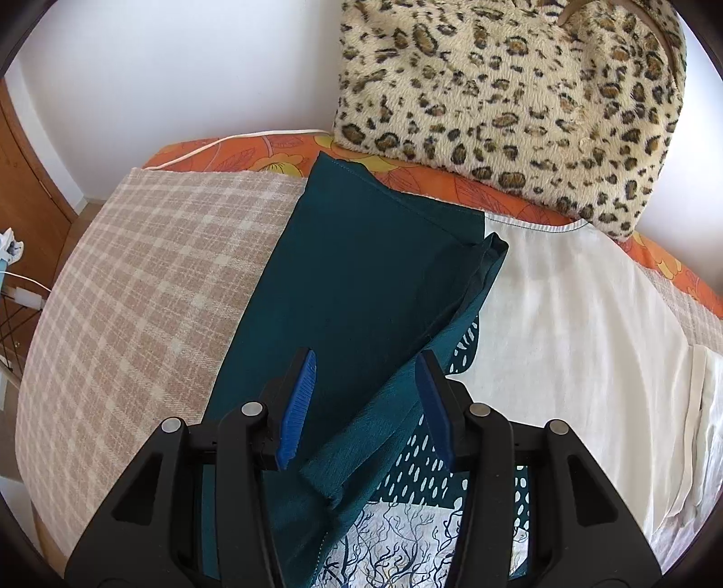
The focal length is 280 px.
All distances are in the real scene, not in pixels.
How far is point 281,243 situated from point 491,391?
17.6 cm

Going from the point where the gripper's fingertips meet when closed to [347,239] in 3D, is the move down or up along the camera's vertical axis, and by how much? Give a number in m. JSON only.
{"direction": "up", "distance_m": 0.069}

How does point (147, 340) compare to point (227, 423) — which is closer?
point (227, 423)

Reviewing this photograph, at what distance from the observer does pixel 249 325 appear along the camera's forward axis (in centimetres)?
16.9

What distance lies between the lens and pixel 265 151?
0.284 metres

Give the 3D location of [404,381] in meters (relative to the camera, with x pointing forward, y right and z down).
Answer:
(0.144, 0.023, 0.052)

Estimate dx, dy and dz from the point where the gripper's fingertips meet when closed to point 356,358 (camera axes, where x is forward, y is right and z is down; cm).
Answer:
(3.0, -0.5, 0.6)

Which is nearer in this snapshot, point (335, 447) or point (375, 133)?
point (335, 447)

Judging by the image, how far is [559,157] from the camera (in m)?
0.192

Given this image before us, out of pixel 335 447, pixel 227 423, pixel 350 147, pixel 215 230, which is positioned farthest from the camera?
pixel 350 147

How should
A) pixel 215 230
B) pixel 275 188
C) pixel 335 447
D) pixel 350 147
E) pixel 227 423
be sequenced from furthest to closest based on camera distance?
pixel 350 147 > pixel 275 188 > pixel 215 230 > pixel 335 447 > pixel 227 423

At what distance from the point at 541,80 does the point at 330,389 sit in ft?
0.975

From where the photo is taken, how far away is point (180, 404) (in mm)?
146

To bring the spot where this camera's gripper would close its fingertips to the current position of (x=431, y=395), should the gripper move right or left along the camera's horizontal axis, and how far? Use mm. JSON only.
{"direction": "right", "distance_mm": 23}

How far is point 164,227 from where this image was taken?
0.232 metres

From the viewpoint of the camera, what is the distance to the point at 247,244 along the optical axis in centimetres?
21.1

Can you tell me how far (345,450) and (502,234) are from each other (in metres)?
0.196

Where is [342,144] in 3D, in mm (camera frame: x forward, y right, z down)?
(271, -22, -150)

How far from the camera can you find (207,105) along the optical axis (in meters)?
0.348

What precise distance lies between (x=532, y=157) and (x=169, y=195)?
39.2 cm

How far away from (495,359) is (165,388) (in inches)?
8.92

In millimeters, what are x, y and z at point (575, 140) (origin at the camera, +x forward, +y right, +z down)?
(176, 198, -135)

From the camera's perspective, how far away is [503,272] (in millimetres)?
190

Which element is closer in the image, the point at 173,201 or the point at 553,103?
the point at 553,103

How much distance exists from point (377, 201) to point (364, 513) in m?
0.213

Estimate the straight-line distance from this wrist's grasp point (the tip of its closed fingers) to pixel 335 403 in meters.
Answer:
0.038

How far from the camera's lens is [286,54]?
25.9cm
